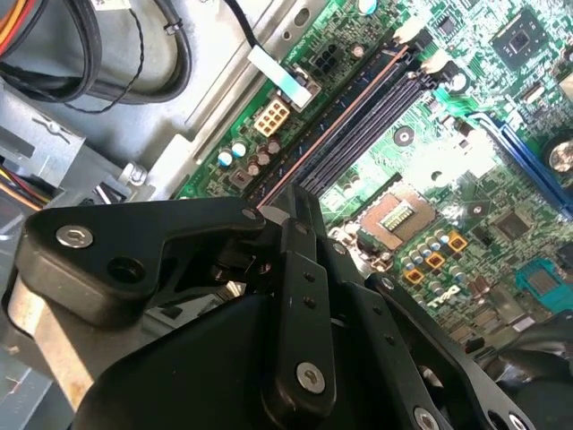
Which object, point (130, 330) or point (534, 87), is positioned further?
point (534, 87)

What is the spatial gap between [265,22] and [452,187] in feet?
0.49

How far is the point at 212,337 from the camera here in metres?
0.07

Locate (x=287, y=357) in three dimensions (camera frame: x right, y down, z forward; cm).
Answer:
(0.0, 2.6, 6.4)

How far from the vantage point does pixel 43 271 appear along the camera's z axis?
0.06 metres

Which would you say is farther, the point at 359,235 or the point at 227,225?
the point at 359,235

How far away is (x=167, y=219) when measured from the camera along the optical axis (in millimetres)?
88

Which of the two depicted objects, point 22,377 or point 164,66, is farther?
point 164,66

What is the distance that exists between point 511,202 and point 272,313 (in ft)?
0.70

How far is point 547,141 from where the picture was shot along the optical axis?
0.21 meters

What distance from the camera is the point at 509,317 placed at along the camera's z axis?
24.4 cm

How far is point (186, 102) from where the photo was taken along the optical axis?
0.21 m

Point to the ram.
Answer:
[340, 125]

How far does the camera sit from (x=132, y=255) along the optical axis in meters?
0.07

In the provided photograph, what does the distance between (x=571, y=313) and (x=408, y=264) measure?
94mm

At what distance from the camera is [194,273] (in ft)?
0.34

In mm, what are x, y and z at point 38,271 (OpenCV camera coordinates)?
(-45, 10, 63)

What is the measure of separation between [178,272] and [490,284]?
250 millimetres
